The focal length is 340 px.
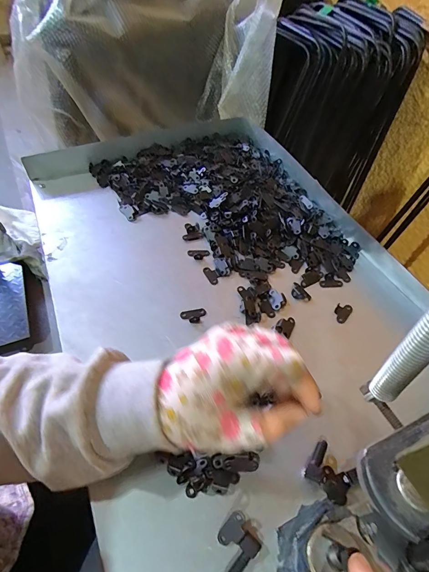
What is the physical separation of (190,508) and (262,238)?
31.9cm

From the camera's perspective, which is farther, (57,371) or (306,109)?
(306,109)

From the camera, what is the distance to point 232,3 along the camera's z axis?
1.000m

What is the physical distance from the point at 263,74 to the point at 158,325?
2.861 ft

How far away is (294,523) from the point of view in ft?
0.875

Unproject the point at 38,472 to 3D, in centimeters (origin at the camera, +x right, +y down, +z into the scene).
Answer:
(-12.8, 13.5, 24.5)

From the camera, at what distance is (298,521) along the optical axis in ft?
0.876

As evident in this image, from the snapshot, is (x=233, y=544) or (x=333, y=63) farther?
(x=333, y=63)

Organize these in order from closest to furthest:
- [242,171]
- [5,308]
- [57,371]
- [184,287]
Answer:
[57,371] < [184,287] < [242,171] < [5,308]

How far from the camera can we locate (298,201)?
0.501m

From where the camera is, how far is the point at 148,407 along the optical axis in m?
0.223

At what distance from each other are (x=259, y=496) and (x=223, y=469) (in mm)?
36

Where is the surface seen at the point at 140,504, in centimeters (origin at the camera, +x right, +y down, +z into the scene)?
(-6.0, 17.7, 27.3)

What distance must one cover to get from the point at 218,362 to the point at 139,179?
0.408 meters

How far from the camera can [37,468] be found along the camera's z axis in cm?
24.4

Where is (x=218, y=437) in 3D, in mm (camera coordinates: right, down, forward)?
(3, 97, 217)

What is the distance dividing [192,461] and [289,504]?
3.37 inches

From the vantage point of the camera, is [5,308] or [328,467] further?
[5,308]

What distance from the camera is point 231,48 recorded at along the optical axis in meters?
1.035

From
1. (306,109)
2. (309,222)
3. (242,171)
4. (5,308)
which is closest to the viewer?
(309,222)

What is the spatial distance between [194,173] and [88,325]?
11.72 inches

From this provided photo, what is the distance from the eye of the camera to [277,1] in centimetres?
89.8

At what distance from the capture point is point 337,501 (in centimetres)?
27.5
